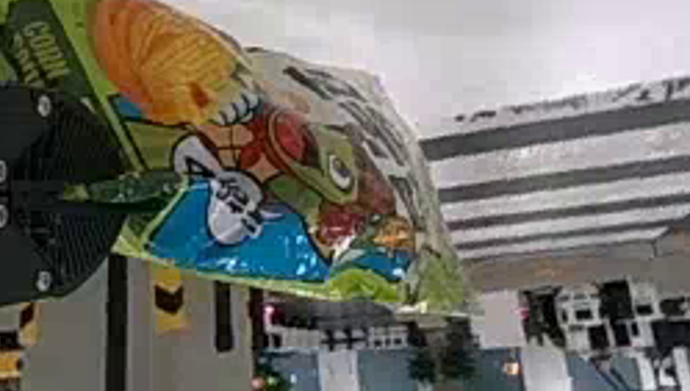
How far is it from pixel (627, 151) over to pixel (148, 306)? I need it in metres. Use a full sentence.
A string stretched from pixel (627, 151) to pixel (148, 306) would measure 2.48 m.
How far is it from pixel (478, 331) over to pixel (480, 178)? I need it in metres. Use a full sentence.
A string stretched from pixel (478, 331) to pixel (480, 178) would measure 5.65 m.
How far is it from pixel (142, 350) over to pixel (466, 34)? I need it in metres. Use a full sentence.
A string stretched from pixel (142, 350) to pixel (466, 34) would measure 2.12 m.
What is the range offset of pixel (478, 331) behind pixel (466, 34)? I need it in metres. Use a full sentence.
Seen from the camera, pixel (478, 331) lies further off than pixel (466, 34) by about 8.22 m.
Need the closer of pixel (142, 350) and pixel (627, 151) to the camera. Use a full sentence.
Between pixel (142, 350) and pixel (627, 151), the one closer to the camera is pixel (142, 350).
